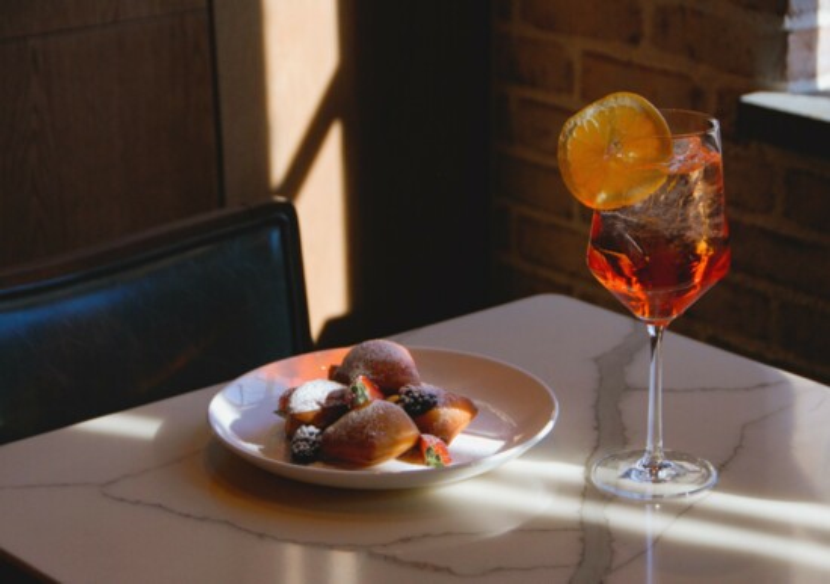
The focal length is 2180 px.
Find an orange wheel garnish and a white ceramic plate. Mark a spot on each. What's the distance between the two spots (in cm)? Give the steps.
Orange wheel garnish: at (614, 151), depth ≈ 125.8 cm
White ceramic plate: at (444, 368), depth ≈ 146.2 cm
Offset across the image ≈ 16.3 cm
Depth offset = 146.2 − 125.8 = 20.4 cm
Distance = √(offset across the image² + depth offset²) = √(16.3² + 20.4²) = 26.1 cm
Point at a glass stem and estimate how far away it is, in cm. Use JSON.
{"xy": [655, 400], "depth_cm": 131.6}
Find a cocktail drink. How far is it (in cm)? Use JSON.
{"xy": [651, 248], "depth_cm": 127.3}
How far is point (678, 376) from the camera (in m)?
1.48
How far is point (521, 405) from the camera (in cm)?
139.8
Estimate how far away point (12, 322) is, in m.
1.52
